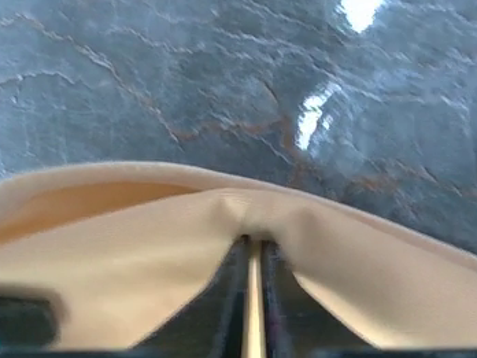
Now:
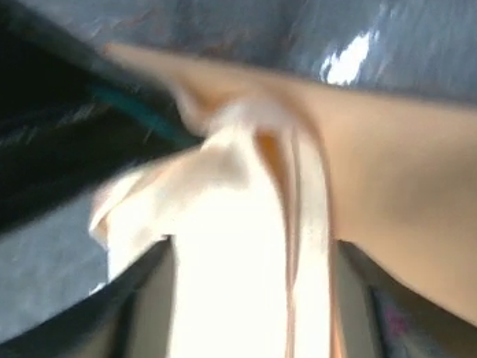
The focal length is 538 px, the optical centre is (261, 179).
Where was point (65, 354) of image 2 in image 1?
on the gripper
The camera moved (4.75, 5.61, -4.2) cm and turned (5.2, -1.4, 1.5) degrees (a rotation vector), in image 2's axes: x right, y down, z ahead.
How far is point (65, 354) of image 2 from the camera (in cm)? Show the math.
Match in image 1: it moves with the camera, so can't triangulate
Depth by eye ≈ 7.5 cm
